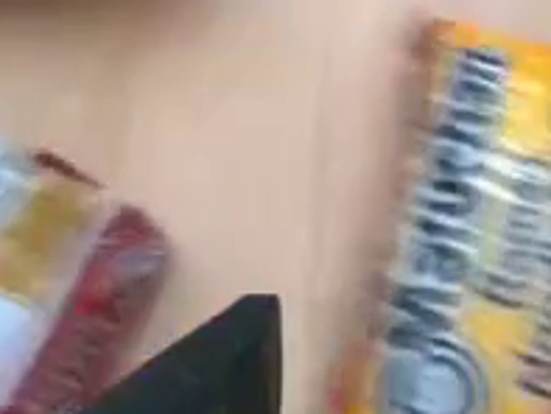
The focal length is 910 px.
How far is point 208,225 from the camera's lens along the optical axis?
0.217 meters

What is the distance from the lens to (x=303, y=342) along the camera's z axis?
0.671ft

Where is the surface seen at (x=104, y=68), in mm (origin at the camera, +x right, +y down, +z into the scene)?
(-42, -35, 236)

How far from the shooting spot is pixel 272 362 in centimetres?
9.9

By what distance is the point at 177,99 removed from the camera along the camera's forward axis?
9.18 inches

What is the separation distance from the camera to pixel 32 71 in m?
0.234

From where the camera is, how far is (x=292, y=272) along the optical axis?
8.38 inches

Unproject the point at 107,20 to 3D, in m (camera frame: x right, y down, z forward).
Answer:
(-0.043, -0.048, 0.243)

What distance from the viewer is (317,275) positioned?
213 mm

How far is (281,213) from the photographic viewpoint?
22.0 cm

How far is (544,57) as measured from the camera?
8.71 inches
